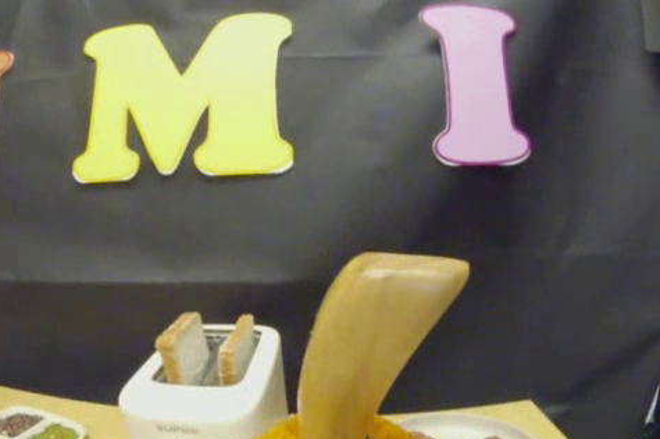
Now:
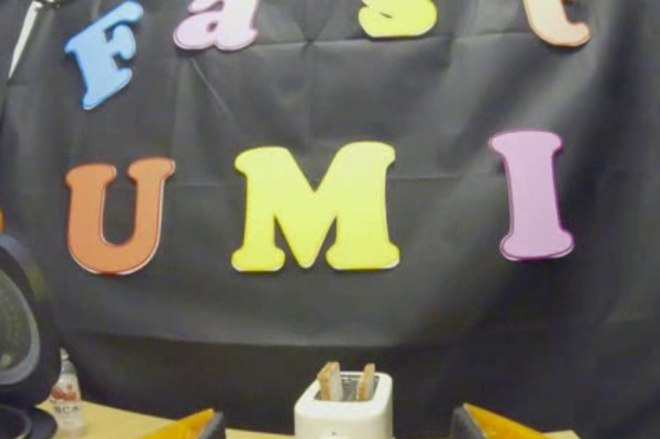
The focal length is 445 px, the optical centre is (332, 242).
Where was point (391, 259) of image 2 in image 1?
[282, 160]
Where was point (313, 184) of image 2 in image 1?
[180, 65]
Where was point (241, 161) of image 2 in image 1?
[91, 45]
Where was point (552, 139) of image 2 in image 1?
[503, 20]
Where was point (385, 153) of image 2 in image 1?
[279, 27]
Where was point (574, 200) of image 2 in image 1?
[531, 96]
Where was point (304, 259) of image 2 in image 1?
[166, 163]
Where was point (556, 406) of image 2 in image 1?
[497, 358]
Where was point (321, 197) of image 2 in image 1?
[190, 82]
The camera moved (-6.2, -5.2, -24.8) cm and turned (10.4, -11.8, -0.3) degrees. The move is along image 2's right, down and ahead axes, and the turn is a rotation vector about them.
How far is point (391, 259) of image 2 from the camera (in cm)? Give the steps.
In image 1: (282, 160)
Lens distortion: too large to triangulate
Depth ~ 92.1 cm
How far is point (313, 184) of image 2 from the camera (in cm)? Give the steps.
In image 1: (180, 65)
Lens distortion: too large to triangulate
Depth ~ 97.3 cm
